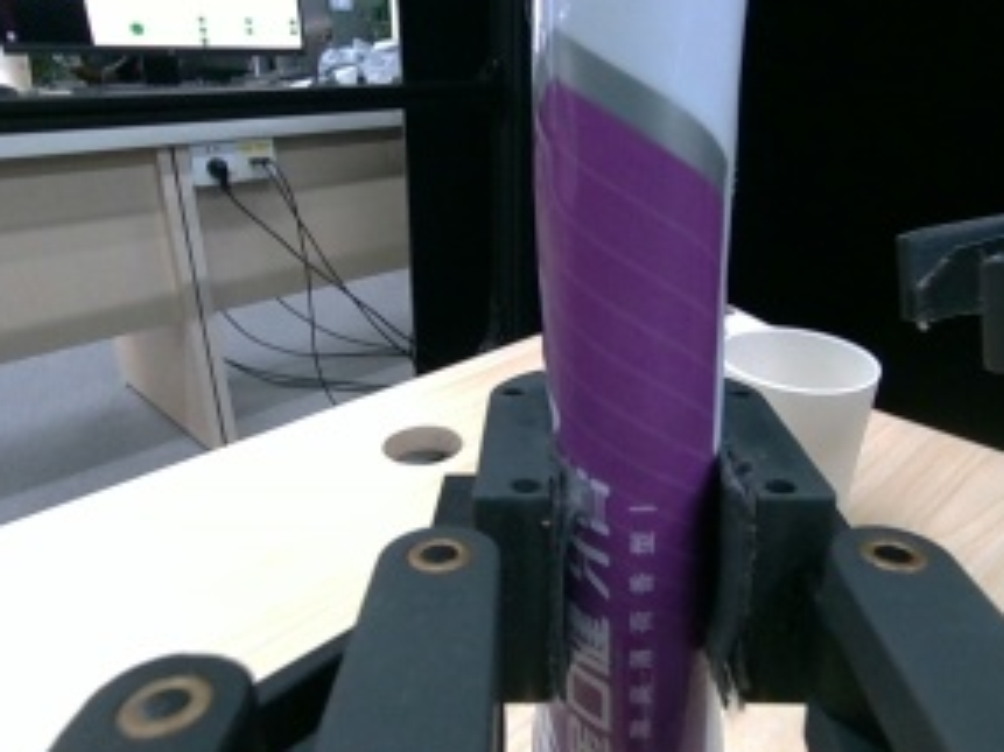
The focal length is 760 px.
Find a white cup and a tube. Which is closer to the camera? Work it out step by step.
White cup: pixel (813, 372), depth ≈ 39.1 cm
Tube: pixel (638, 22), depth ≈ 7.0 cm
Depths: 7.0 < 39.1
Closer: tube
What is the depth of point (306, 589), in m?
0.348
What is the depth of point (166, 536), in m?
0.382
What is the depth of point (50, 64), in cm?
155.2
